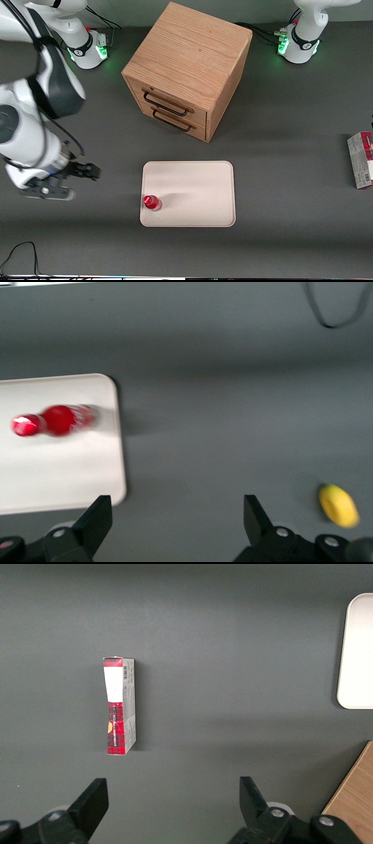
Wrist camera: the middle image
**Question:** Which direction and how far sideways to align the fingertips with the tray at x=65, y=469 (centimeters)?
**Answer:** left by 24.2 cm

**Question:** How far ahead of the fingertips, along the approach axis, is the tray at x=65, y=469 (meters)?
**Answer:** 0.285 m

